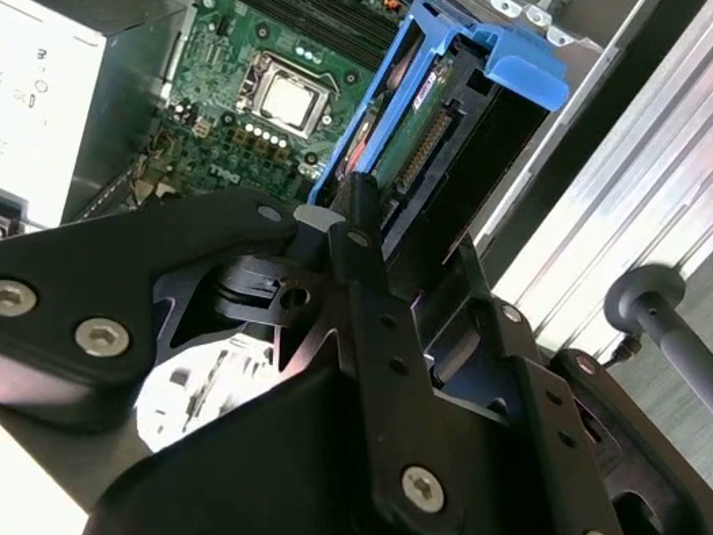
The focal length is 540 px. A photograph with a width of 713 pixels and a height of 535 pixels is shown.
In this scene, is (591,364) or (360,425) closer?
(360,425)

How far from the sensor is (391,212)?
13.8 centimetres

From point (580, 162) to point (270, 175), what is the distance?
0.26m

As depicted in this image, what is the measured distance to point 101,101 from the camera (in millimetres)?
310

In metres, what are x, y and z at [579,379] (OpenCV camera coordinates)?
(0.047, 0.023, 0.111)

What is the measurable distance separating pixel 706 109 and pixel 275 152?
1.218 feet

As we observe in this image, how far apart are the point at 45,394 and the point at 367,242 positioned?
0.228 ft

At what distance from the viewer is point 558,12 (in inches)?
16.12

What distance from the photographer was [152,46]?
1.199 ft

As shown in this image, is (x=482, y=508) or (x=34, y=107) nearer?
(x=482, y=508)

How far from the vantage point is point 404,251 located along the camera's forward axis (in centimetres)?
14.0

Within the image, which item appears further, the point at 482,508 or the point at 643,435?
the point at 643,435

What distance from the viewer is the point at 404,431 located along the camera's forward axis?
2.84 inches

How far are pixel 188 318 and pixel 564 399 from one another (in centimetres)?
7.0

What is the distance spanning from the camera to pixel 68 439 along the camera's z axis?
0.07 metres

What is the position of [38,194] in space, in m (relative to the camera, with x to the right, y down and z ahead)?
(-0.191, -0.044, 0.323)

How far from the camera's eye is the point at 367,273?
10.6 cm

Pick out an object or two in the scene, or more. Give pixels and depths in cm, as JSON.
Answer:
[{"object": "motherboard", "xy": [260, 93], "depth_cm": 42.4}, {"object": "disk", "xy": [476, 93], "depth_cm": 12.4}]
